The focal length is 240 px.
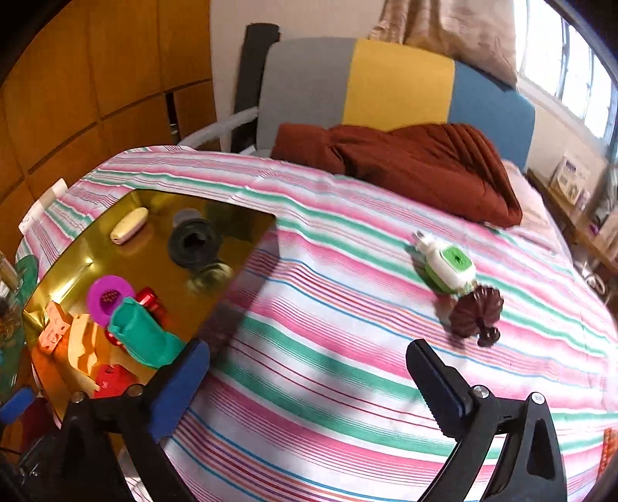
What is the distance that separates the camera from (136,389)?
6.1cm

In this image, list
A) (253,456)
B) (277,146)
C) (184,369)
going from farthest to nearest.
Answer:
(277,146) > (253,456) > (184,369)

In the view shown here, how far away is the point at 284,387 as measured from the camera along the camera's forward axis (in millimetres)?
166

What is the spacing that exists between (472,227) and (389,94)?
611 mm

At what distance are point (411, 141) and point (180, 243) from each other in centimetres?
52.4

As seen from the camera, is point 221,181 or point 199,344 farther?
point 221,181

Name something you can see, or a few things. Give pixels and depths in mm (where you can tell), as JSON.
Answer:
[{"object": "brown clip", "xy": [477, 311], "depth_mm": 177}, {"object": "tray", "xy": [247, 247]}, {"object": "white-green gadget", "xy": [448, 266], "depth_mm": 215}]

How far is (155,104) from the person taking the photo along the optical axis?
0.738 meters

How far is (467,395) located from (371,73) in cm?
91.3

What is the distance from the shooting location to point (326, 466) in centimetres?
12.7

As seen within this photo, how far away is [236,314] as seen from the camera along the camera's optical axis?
0.185 meters

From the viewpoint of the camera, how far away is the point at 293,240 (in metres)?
0.268

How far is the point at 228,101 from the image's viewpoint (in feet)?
3.577

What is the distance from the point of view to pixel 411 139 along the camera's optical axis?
46.5 centimetres

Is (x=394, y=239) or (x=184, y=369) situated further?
(x=394, y=239)

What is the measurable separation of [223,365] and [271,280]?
3.76 inches

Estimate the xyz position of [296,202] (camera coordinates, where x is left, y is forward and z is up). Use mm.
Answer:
(15, 326, 94)

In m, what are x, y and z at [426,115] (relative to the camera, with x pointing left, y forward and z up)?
(-0.408, 0.611, 0.525)
